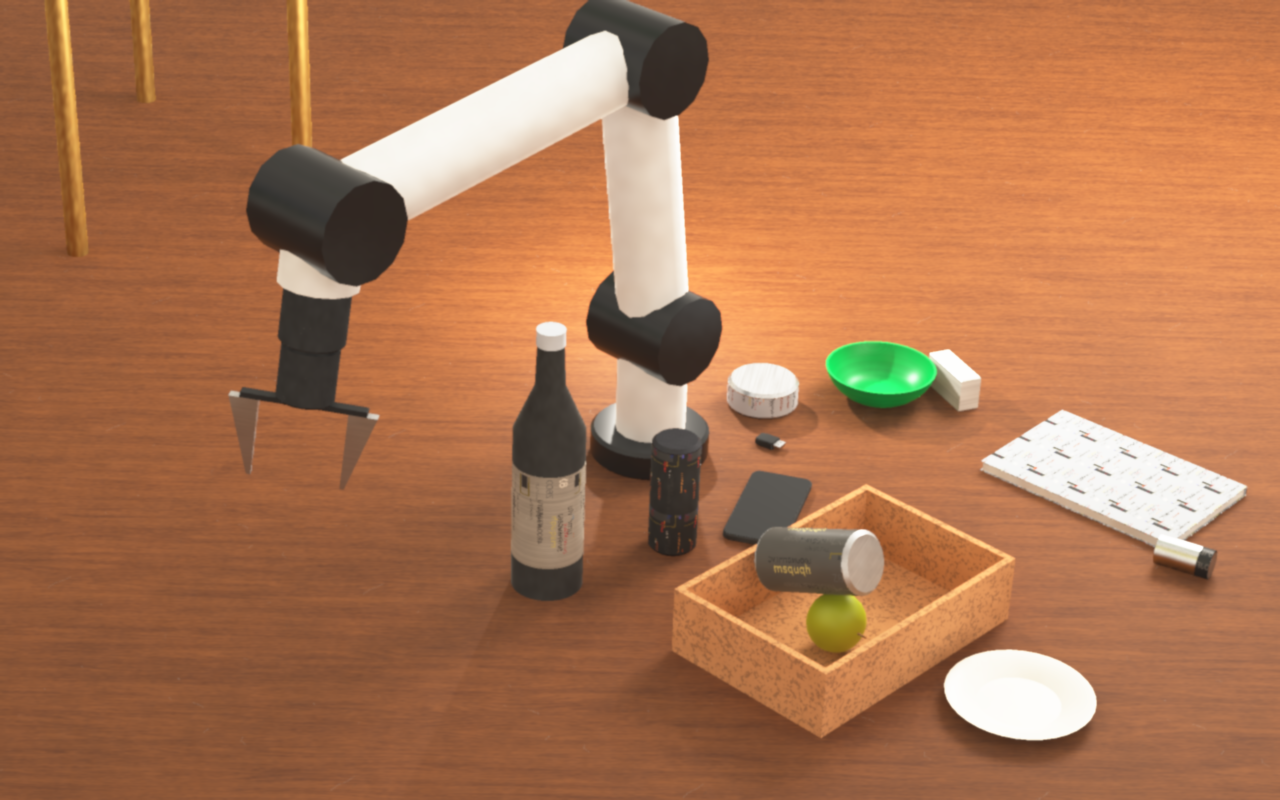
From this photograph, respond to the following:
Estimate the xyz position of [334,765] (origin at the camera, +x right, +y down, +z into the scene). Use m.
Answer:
(-0.288, 0.344, 2.278)

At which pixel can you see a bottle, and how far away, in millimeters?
(548, 479), 2459 millimeters

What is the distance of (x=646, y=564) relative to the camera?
8.526 ft

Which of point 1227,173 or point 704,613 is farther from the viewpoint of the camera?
point 1227,173

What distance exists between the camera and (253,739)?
2308 millimetres

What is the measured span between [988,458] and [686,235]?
69.4 cm

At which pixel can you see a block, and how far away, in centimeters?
[955, 381], 291.0 centimeters

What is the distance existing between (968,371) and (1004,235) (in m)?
0.50

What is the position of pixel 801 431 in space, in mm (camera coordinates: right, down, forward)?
(191, 37, 2862)

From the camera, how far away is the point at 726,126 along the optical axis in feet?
12.04

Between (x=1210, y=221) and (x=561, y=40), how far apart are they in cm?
113.2

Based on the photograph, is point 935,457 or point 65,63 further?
point 65,63

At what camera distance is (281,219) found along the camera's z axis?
2.27m

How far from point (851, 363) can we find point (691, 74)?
576 mm

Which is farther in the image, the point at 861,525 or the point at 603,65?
the point at 861,525

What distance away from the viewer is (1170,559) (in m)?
2.61

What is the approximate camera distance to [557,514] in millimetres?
2481

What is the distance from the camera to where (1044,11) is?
416.6cm

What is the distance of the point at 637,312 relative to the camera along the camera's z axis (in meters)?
2.68
